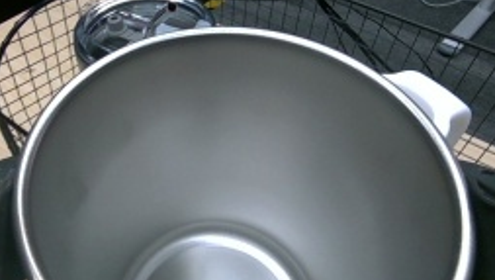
- Estimate the distance from the camera to the open cup seen at (239, 204). (Unit: millimetres) Just the number.
= 118
- Would you say the point at (18, 44) sits under 200 mm away from the camera?
= nope
- What's the straight distance from the open cup seen at (239, 204) over to the point at (91, 14) in millimetres? Just the number.
= 192
- Please compute the straight-line distance between the point at (345, 255) and the point at (300, 161). (Unit: millimetres) Just the number.
= 25
- What's the distance from my viewpoint to the point at (298, 5) in millimetres? Just the number.
= 1782
- Distance of the point at (196, 183) from the lens in millimetres? Just the number.
= 114
- What depth does the camera see the point at (300, 161) at in millimetres? Just the number.
= 109
- What is the Euclidean distance between the point at (298, 5) and the point at (18, 44) in millimetres? Just the number.
= 1435
